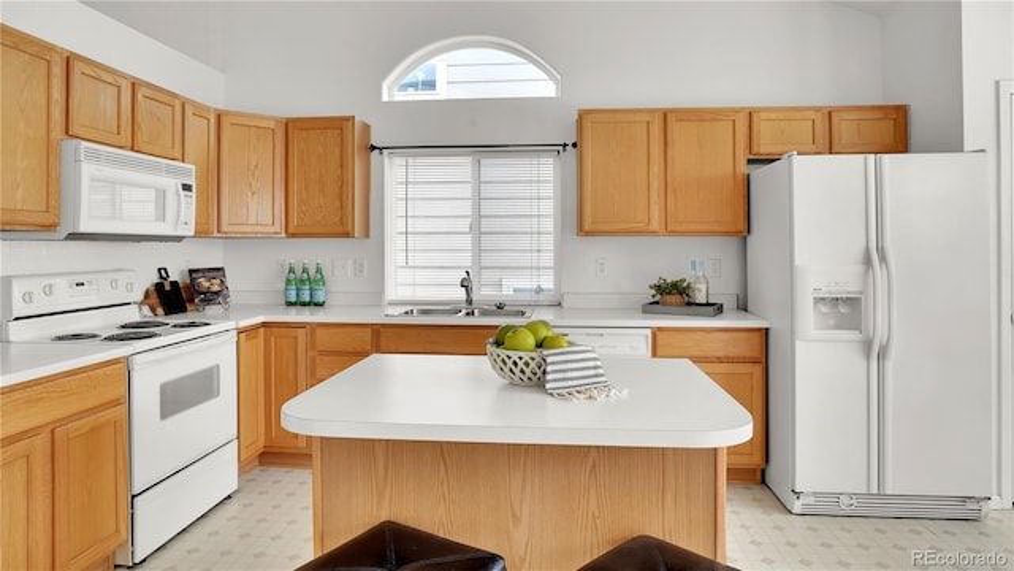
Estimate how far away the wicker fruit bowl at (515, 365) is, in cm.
167.8
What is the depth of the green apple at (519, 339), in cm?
168.4
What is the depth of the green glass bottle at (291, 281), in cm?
418.0
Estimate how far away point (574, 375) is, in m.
1.62
